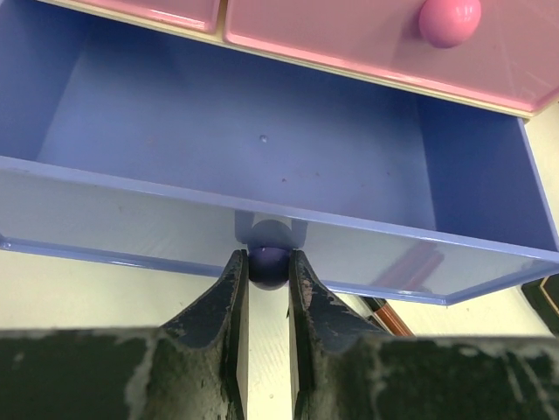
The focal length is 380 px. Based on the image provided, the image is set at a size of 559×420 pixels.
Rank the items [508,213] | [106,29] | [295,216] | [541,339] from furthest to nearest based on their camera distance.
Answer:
[106,29]
[508,213]
[295,216]
[541,339]

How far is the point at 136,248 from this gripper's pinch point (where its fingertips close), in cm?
6.2

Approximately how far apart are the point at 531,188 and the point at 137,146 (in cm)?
19.1

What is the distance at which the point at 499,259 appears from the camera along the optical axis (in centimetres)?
15.0

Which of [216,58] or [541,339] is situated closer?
[541,339]

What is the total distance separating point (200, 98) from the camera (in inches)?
8.76

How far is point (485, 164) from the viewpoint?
0.645 feet

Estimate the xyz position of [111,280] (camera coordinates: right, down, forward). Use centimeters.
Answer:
(-11.3, 4.7, 25.0)

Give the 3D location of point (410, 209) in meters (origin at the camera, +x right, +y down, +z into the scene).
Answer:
(0.077, 0.000, 0.222)

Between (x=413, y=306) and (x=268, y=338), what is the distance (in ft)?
0.407

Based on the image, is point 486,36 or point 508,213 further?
point 508,213

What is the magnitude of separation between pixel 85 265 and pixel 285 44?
0.634 feet

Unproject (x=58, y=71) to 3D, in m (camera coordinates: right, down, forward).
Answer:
(-0.113, -0.071, 0.190)

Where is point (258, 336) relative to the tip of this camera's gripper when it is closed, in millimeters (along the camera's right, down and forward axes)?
(-12, 69, 114)

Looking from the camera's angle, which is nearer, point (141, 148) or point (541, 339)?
point (541, 339)

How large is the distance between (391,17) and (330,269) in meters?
0.105

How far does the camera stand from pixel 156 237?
6.08 inches

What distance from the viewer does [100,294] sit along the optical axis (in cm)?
24.6

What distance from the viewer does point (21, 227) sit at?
0.505 feet

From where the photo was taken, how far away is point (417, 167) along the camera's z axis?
23.7cm

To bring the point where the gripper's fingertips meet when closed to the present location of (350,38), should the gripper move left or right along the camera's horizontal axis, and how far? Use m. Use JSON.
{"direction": "right", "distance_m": 0.032}

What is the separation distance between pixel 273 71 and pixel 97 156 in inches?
4.80

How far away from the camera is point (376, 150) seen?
0.775 ft

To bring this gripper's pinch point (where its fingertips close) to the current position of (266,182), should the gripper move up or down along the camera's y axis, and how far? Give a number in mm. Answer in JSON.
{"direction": "up", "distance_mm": 34}

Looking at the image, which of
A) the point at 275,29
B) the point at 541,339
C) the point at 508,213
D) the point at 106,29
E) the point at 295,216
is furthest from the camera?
the point at 106,29

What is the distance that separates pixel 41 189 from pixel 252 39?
99mm

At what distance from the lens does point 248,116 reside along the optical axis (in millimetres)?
224
